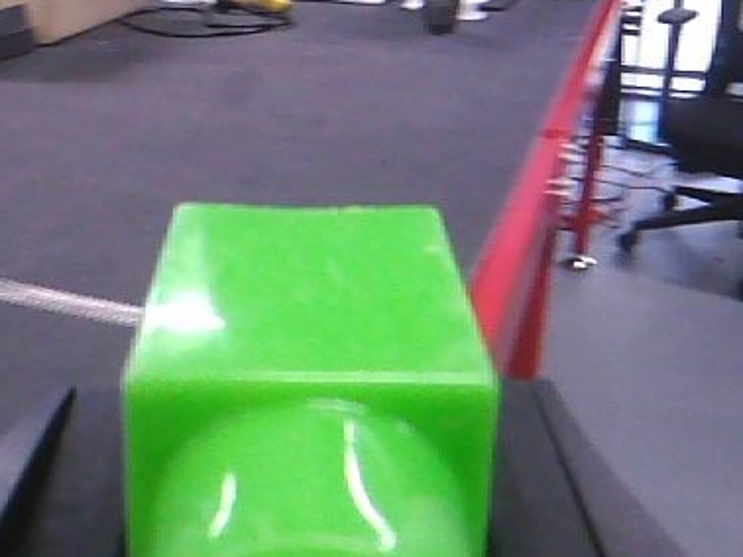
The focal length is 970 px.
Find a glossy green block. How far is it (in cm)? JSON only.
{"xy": [313, 388], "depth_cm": 8.9}
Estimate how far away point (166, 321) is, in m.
0.097
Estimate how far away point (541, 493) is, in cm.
9.8
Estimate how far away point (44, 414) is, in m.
0.111
